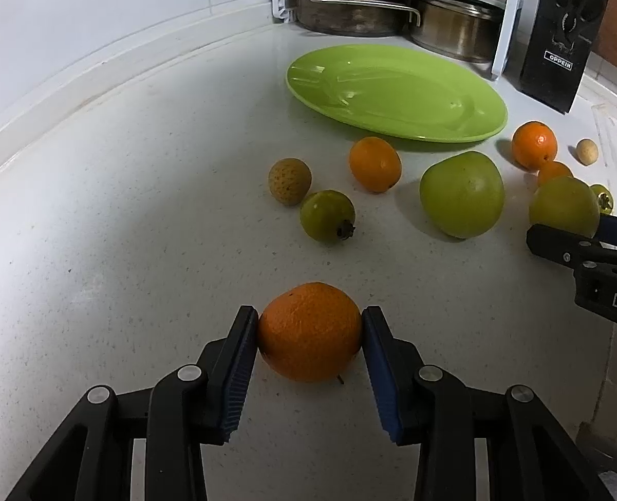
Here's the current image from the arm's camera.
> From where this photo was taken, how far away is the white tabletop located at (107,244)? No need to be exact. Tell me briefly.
From the lens, the white tabletop located at (107,244) is about 17 cm away.
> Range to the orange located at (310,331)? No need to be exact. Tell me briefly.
Measured from the camera, the orange located at (310,331) is 10 cm away.
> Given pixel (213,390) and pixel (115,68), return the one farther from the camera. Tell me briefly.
Comparing pixel (115,68) and pixel (213,390), the more distant object is pixel (115,68).
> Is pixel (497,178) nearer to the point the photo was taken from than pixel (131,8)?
yes
